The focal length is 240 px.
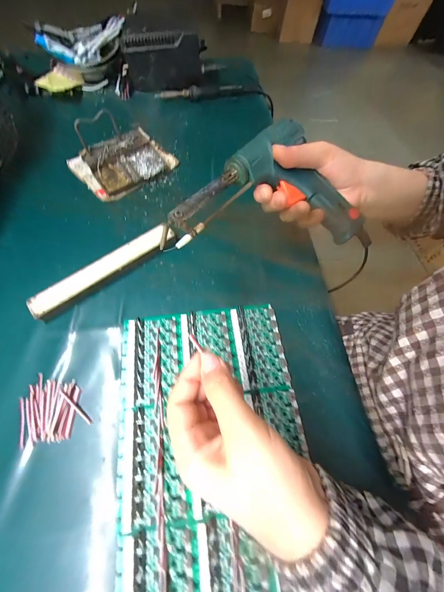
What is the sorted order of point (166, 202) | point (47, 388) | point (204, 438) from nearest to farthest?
point (204, 438), point (47, 388), point (166, 202)

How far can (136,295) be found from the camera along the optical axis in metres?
0.319

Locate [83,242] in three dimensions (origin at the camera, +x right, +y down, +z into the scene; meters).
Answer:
(-0.199, -0.077, 0.346)

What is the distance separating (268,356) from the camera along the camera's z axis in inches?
11.38

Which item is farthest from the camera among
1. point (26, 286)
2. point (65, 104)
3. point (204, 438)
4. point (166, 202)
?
point (65, 104)

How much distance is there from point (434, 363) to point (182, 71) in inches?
24.23

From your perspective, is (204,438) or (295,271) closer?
(204,438)

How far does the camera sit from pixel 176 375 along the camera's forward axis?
0.275 metres

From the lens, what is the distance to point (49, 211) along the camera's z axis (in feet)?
1.200

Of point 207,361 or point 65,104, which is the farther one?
point 65,104

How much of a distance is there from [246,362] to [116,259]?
0.215 meters

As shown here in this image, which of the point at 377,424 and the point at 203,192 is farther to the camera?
the point at 377,424

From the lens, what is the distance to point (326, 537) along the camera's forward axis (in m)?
0.116

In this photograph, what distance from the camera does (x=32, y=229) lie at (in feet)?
1.151

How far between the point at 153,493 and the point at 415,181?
0.440 m

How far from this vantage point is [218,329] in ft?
0.985

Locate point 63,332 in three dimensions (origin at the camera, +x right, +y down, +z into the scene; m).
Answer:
(-0.192, 0.044, 0.292)

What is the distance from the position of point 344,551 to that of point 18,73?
79.3cm

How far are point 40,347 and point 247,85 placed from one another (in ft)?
2.011

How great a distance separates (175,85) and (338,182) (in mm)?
444

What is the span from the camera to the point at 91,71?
0.468m

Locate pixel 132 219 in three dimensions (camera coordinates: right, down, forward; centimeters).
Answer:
(-13.8, -11.9, 37.2)

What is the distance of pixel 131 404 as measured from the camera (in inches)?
10.14
